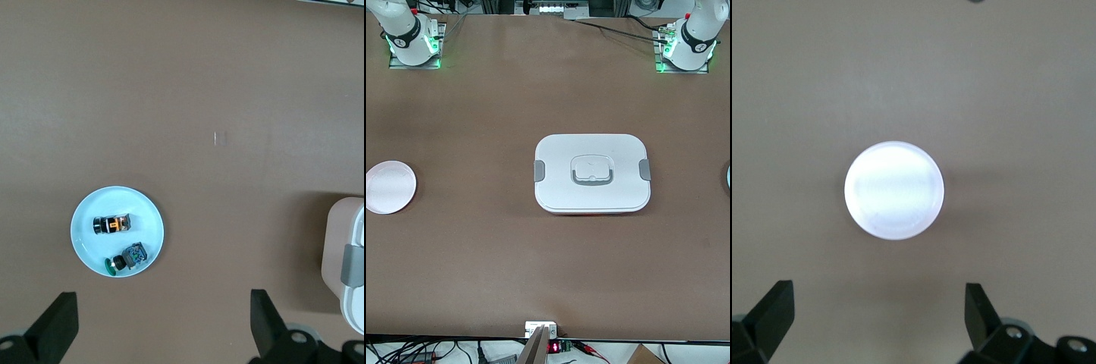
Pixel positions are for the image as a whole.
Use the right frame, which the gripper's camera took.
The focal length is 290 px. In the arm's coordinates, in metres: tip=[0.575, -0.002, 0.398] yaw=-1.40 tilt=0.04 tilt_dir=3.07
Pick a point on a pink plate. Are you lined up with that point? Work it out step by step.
Pink plate: at (894, 191)
Where the gripper would land: (896, 182)
Gap right in the picture ≈ -0.002 m
Gap up in the picture ≈ -0.018 m
Picture right, in the arm's axes = (cos(yaw), sin(yaw)) = (cos(-1.40), sin(-1.40)) = (0.170, -0.985)
Picture up, in the arm's axes = (-sin(yaw), cos(yaw)) = (0.985, 0.170)
Move = gap right × picture right + gap up × picture up = -0.002 × (0.170, -0.985) + (-0.018) × (0.985, 0.170) = (-0.018, -0.001) m
Target = tip + move = (0.575, -0.002) + (-0.018, -0.001) = (0.557, -0.003) m
Length of the move = √((-0.018)² + (-0.001)²) = 0.018 m
Lined up (within 0.02 m)? 0.018 < 0.02, so yes
